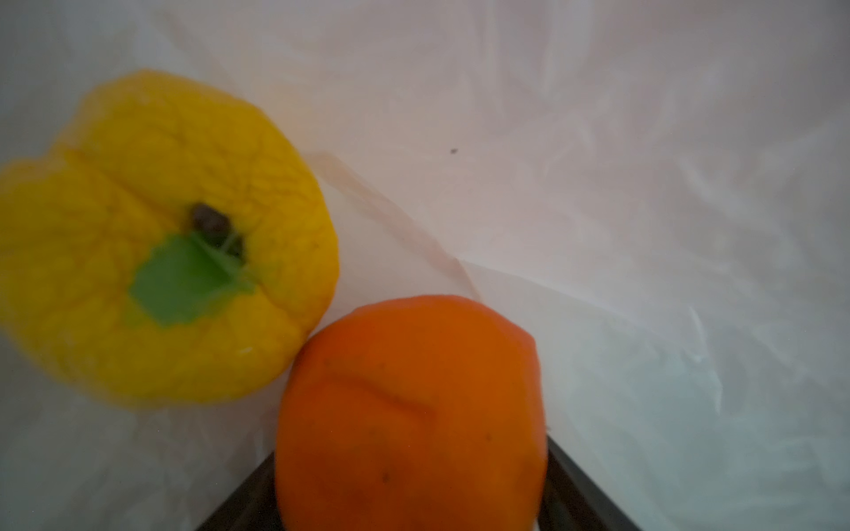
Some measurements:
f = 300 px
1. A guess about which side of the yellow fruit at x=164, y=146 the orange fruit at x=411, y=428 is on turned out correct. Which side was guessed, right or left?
right
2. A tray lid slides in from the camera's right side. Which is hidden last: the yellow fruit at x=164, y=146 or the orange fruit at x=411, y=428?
the yellow fruit
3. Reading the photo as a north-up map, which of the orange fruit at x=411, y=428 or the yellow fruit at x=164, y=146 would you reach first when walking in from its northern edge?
the yellow fruit
